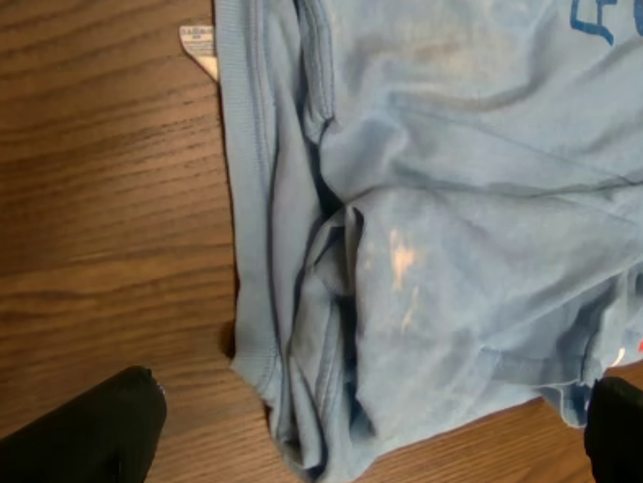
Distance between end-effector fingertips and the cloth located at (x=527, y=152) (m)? 0.197m
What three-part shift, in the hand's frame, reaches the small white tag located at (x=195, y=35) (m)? left: 0.070m, up: 0.042m, forward: 0.143m
